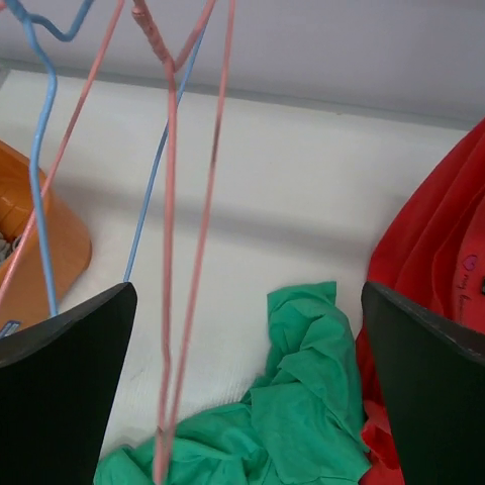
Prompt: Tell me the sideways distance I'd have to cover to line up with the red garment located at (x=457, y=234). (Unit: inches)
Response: Right 7.4 inches

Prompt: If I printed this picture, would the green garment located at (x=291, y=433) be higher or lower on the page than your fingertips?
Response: Lower

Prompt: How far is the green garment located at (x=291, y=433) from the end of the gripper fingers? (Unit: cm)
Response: Roughly 33.7 centimetres

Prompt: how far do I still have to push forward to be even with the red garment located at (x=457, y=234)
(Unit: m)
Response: Roughly 0.152 metres

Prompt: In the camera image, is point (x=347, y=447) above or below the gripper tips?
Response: Below

